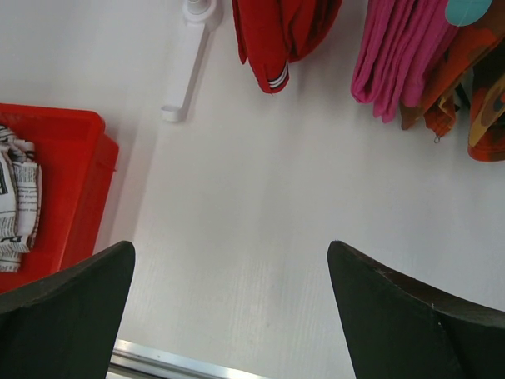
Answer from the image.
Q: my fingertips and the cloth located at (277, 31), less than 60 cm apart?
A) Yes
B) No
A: A
